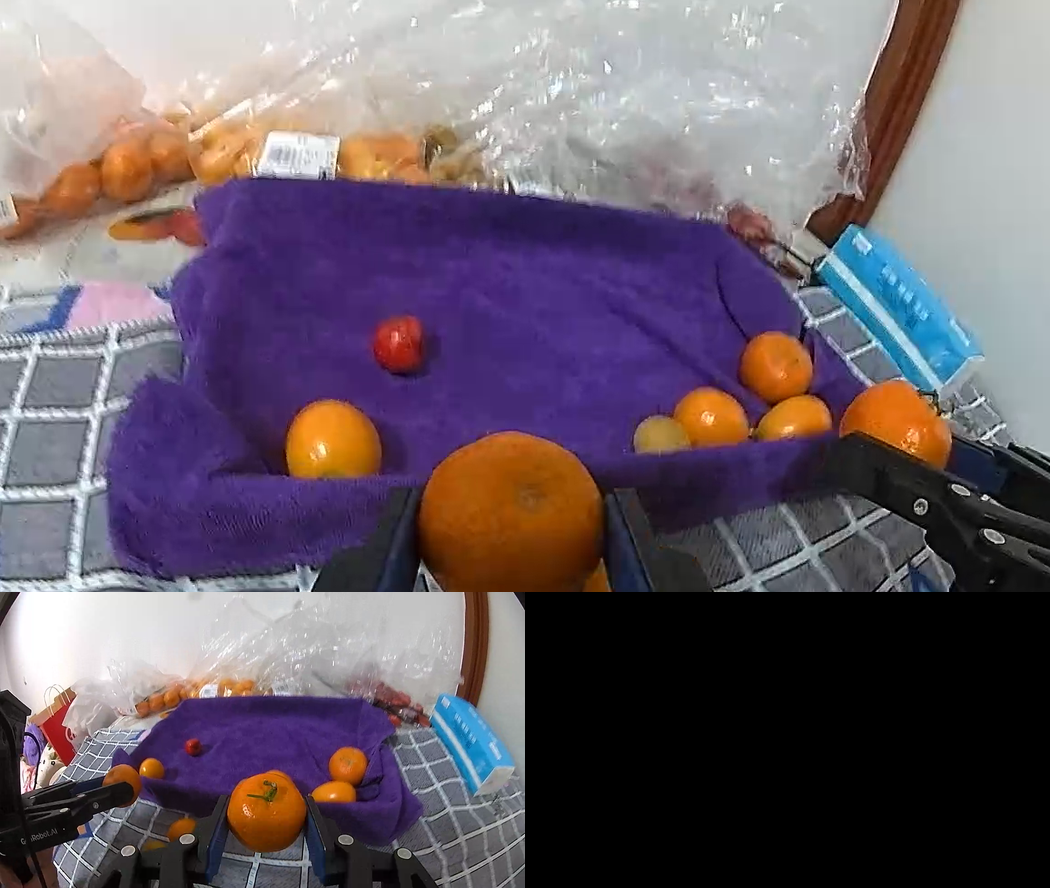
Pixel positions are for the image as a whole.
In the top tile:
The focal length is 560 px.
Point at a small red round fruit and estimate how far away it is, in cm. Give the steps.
Position in the image: (400, 344)
Endpoints: (397, 318), (399, 375)
Span in the image = √((399 - 397)² + (375 - 318)²) = 57 px
Real span ≈ 2.4 cm
Depth = focal length · real span / span in the image = 560 · 2.4 / 57 = 23.6 cm
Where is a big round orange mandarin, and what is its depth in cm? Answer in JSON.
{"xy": [512, 522], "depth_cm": 10.2}
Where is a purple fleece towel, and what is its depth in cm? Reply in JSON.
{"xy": [521, 294], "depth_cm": 31.2}
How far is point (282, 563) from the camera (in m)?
0.158
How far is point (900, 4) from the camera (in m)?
0.461
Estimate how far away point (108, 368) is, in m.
0.195
